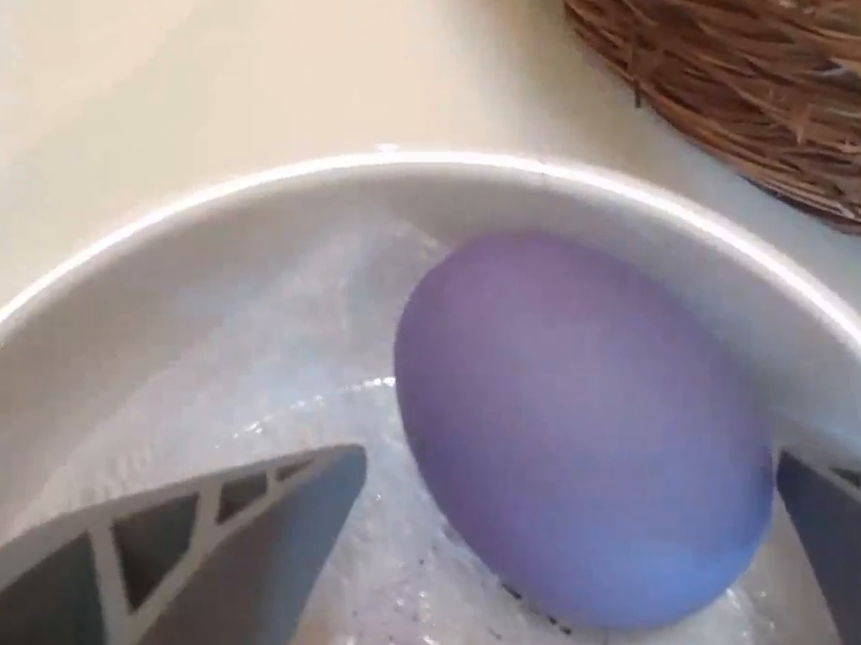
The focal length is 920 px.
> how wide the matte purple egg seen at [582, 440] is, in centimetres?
Approximately 5.4 cm.
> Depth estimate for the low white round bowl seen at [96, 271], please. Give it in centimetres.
The low white round bowl seen at [96, 271] sits about 10.8 cm away.
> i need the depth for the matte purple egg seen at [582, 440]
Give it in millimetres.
Somewhere near 108 mm.
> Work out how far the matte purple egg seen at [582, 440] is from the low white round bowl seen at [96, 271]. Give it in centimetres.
Around 6.3 cm.
